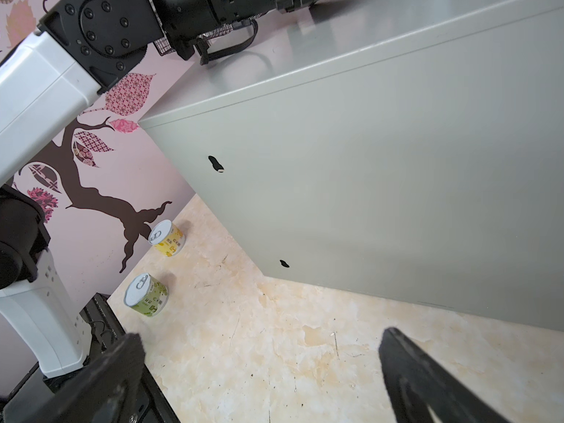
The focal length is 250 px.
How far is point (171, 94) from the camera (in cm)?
28.5
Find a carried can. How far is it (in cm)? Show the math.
Location: (147, 293)
Edge pixels: (129, 284), (162, 307)
Apparent size = sqrt((162 - 129)**2 + (307 - 284)**2) = 40 px
Actual size ~ 9.3 cm
Depth = focal length * actual size / apparent size = 250 * 9.3 / 40 = 58.1 cm
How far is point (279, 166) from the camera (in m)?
0.245
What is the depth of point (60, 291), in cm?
32.7
